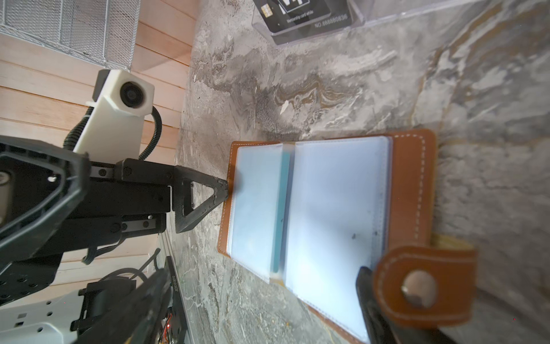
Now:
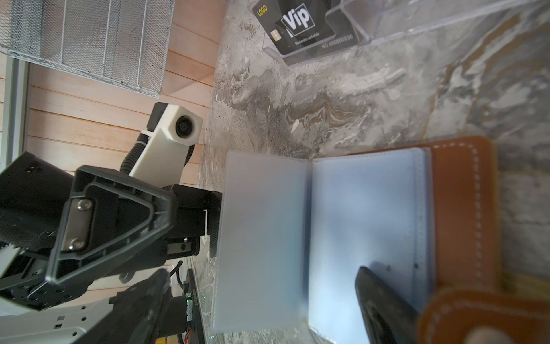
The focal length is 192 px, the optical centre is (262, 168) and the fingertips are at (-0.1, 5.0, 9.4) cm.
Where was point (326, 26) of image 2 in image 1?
[321, 4]
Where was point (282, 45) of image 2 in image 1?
[272, 22]
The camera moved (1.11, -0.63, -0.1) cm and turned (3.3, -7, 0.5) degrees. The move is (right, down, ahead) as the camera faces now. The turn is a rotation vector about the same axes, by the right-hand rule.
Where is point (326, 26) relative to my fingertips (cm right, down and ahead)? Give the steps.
Same point in image 1: (321, 4)
Lens distortion: small
Without the rotation = (321, 4) rotated by (-3.3, 7, -0.5) degrees = (343, 15)
Shift in x = 343 - 326 = 17 px
Pixels from centre = 343 - 262 = 81 px
Depth = (focal length * move right - pixels from centre * move ahead) / shift = (192 * 1.11 - 81 * (-0.1)) / 17 = (213.12 - (-8.1)) / 17 = 221.22 / 17 = 13.0 cm
Right of the camera ~ 4.4 cm
Down from the camera ~ -9.0 cm
From the fingertips = (right, down, depth) - fingertips = (4.4, -9.0, 13.0) - (-0.1, 5.0, 9.4) = (4.5, -14.0, 3.6) cm
Would the fingertips close on that exact spot? no
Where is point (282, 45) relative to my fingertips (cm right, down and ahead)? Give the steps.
Same point in image 1: (272, 22)
Lens distortion: small
Without the rotation = (272, 22) rotated by (-3.3, 7, -0.5) degrees = (294, 37)
Shift in x = 294 - 282 = 12 px
Pixels from centre = 294 - 262 = 32 px
Depth = (focal length * move right - pixels from centre * move ahead) / shift = (192 * 1.11 - 32 * (-0.1)) / 12 = (213.12 - (-3.2)) / 12 = 216.32 / 12 = 18.0 cm
Right of the camera ~ 1.9 cm
Down from the camera ~ -10.8 cm
From the fingertips = (right, down, depth) - fingertips = (1.9, -10.8, 18.0) - (-0.1, 5.0, 9.4) = (2.0, -15.8, 8.6) cm
Would the fingertips close on that exact spot? no
